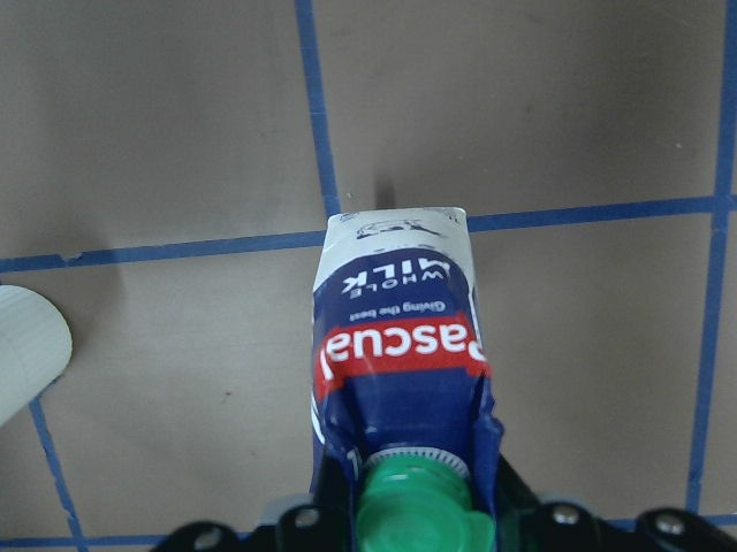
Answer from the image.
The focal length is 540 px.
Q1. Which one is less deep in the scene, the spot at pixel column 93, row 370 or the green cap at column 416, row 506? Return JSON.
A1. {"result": "green cap at column 416, row 506"}

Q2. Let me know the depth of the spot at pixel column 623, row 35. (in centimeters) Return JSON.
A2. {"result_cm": 29.8}

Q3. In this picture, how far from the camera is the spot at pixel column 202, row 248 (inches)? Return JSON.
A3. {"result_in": 13.9}

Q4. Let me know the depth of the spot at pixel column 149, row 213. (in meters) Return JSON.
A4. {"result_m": 0.346}

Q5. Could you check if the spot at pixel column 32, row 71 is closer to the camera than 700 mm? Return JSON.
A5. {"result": true}

